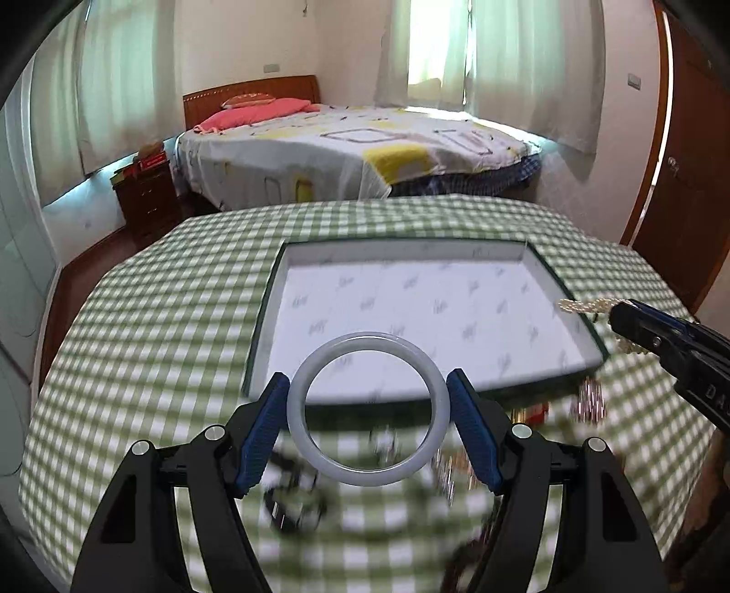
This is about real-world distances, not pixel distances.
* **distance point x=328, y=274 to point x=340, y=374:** 140 mm
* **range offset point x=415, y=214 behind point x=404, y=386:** 242 mm
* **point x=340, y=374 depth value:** 233 mm
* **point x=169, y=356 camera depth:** 238 mm
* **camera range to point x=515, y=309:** 290 mm
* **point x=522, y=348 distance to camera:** 250 mm
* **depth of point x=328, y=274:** 332 mm
